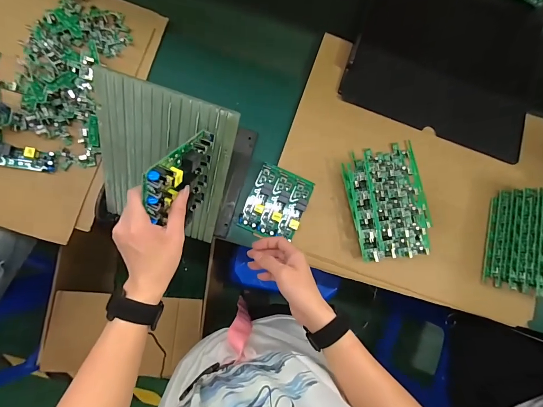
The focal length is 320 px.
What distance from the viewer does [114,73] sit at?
1.248 feet

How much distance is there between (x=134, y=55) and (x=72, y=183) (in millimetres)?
255

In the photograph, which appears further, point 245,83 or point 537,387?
point 537,387

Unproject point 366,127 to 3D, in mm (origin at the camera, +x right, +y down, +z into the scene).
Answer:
(178, -143, 597)

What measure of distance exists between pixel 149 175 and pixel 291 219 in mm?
293

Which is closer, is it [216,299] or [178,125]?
[178,125]

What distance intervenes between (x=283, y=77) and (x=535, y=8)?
1.907ft

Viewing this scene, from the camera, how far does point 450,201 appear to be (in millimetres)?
598

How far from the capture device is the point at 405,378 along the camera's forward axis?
1126 mm

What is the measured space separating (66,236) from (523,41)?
99.9 cm

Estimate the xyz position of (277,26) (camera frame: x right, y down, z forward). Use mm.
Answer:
(12, -310, 561)

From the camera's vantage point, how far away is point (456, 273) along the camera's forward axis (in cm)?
59.1

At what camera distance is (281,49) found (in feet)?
1.865

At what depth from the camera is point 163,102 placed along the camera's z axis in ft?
1.285

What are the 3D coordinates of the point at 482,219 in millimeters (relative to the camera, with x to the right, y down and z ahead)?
(403, 31, 603)

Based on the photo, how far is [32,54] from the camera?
56.2 centimetres

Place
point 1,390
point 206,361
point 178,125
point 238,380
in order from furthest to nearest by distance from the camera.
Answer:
point 1,390, point 206,361, point 178,125, point 238,380

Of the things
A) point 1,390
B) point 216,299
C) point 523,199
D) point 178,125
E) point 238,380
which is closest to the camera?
point 238,380

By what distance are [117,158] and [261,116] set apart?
25.9 cm

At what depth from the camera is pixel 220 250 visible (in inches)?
44.34

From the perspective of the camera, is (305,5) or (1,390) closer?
(305,5)

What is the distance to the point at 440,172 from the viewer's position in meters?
0.590

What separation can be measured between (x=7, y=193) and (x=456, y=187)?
791mm
